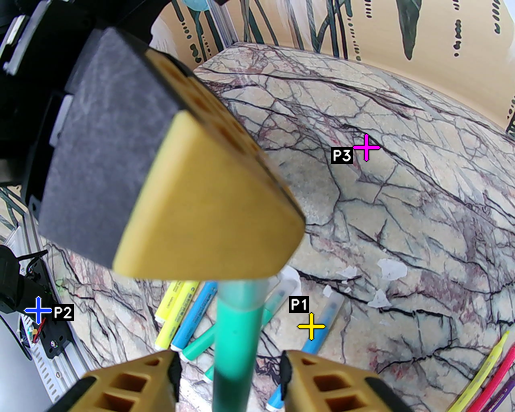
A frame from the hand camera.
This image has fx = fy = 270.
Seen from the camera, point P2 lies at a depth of 31.9 cm.
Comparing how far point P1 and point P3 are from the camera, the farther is point P3.
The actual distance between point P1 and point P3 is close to 24.9 cm.
